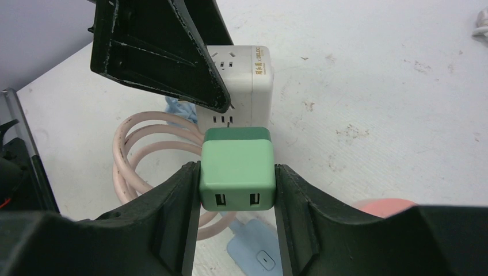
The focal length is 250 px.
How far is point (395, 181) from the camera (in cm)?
26.7
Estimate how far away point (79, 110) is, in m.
0.458
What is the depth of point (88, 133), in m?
0.418
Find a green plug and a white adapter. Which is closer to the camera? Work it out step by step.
Green plug: pixel (237, 181), depth ≈ 12.5 cm
White adapter: pixel (243, 61), depth ≈ 18.5 cm
Compare the depths: 12.5 < 18.5
Answer: green plug
